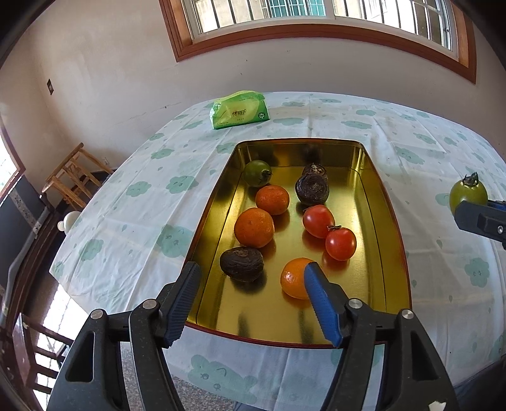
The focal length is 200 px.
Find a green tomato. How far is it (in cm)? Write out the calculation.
Location: (257, 173)
Edges: (244, 169), (270, 178)
Apparent span = sqrt((270 - 244)^2 + (178 - 169)^2) = 28 px
Physical span ≈ 3.6 cm
Depth = focal length * physical span / apparent span = 200 * 3.6 / 28 = 25.7 cm
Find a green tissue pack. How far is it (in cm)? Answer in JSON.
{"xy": [241, 107], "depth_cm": 39.4}
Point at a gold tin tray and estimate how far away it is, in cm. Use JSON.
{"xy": [255, 311], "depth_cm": 15.9}
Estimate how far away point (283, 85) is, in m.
0.722
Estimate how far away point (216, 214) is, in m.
0.203
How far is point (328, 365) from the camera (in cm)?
11.4
